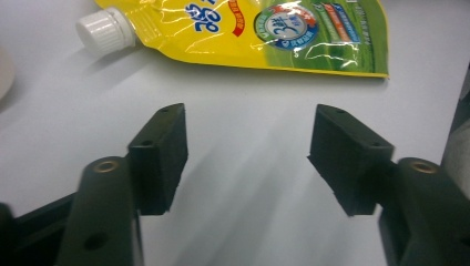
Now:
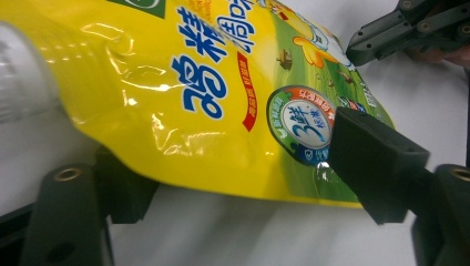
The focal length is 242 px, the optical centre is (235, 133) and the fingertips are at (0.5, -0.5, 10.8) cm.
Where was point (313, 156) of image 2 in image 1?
[289, 44]
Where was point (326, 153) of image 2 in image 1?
[300, 41]
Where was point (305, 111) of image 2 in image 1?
[285, 18]
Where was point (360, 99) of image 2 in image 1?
[338, 0]
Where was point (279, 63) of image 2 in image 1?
out of view
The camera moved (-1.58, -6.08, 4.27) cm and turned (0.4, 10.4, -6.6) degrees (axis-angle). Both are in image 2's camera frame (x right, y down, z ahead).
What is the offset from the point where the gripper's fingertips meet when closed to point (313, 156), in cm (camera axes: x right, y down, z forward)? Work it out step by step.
Same point in image 1: (289, 44)
Lens distortion: small
Corrected for the turn = (289, 44) rotated by (-0.4, -10.4, 6.6) degrees = (254, 52)
Disparity in y = 52 − 156 = -104 px
Pixels from centre = 52 − 133 = -81 px
Depth = (focal length × move down − pixels from centre × move ahead) / disparity = (242 × (-6.08) − (-81) × 4.27) / (-104) = (-1471.36 − (-345.87)) / (-104) = -1125.49 / (-104) = 10.8 cm
Right of the camera = (x − centre x) × depth / focal length = (313 − 235) × 10.8 / 242 = 3.5 cm
Down from the camera = (y − centre y) × depth / focal length = (156 − 133) × 10.8 / 242 = 1.0 cm
From the fingertips = (right, down, depth) − fingertips = (3.5, 1.0, 10.8) − (0.5, -0.5, 10.8) = (3.0, 1.5, 0.0) cm
Between the fingers? maybe
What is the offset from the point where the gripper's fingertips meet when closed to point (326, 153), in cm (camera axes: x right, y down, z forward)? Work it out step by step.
Same point in image 1: (300, 41)
Lens distortion: small
Corrected for the turn = (300, 41) rotated by (-0.4, -10.4, 6.6) degrees = (264, 51)
Disparity in y = 51 − 153 = -102 px
Pixels from centre = 51 − 133 = -82 px
Depth = (focal length × move down − pixels from centre × move ahead) / disparity = (242 × (-6.08) − (-82) × 4.27) / (-102) = (-1471.36 − (-350.14)) / (-102) = -1121.22 / (-102) = 11.0 cm
Right of the camera = (x − centre x) × depth / focal length = (326 − 235) × 11.0 / 242 = 4.1 cm
Down from the camera = (y − centre y) × depth / focal length = (153 − 133) × 11.0 / 242 = 0.9 cm
From the fingertips = (right, down, depth) − fingertips = (4.1, 0.9, 11.0) − (0.5, -0.5, 10.8) = (3.6, 1.4, 0.2) cm
Between the fingers? maybe
